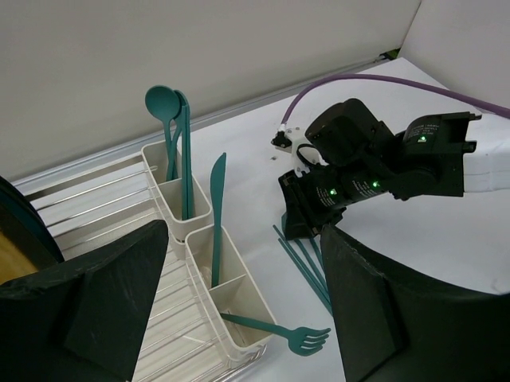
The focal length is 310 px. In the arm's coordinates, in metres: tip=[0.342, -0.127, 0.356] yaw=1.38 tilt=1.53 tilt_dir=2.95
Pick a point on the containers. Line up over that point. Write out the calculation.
Containers: pixel (209, 263)
Going straight down, the gripper lands at: (238, 358)
Error right in the image ≈ -0.039 m
Error up in the image ≈ 0.083 m
Image right, in the arm's axes = (cos(yaw), sin(yaw)) = (cos(1.38), sin(1.38)) = (0.190, 0.982)
Image up, in the arm's axes = (-sin(yaw), cos(yaw)) = (-0.982, 0.190)
Move = error right × image right + error up × image up = -0.039 × (0.190, 0.982) + 0.083 × (-0.982, 0.190) = (-0.089, -0.023) m
New position = tip + move = (0.342, -0.127) + (-0.089, -0.023) = (0.253, -0.150) m
Length of the move = √((-0.089)² + (-0.023)²) = 0.092 m
Already lined up (within 0.02 m)? 0.092 ≥ 0.02, so no
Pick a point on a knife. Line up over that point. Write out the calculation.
Knife: pixel (217, 200)
Going straight down, the gripper lands at: (238, 358)
Error right in the image ≈ -0.028 m
Error up in the image ≈ 0.112 m
Image right, in the arm's axes = (cos(yaw), sin(yaw)) = (cos(1.38), sin(1.38)) = (0.190, 0.982)
Image up, in the arm's axes = (-sin(yaw), cos(yaw)) = (-0.982, 0.190)
Move = error right × image right + error up × image up = -0.028 × (0.190, 0.982) + 0.112 × (-0.982, 0.190) = (-0.115, -0.006) m
New position = tip + move = (0.342, -0.127) + (-0.115, -0.006) = (0.227, -0.133) m
Length of the move = √((-0.115)² + (-0.006)²) = 0.115 m
Already lined up (within 0.02 m)? 0.115 ≥ 0.02, so no
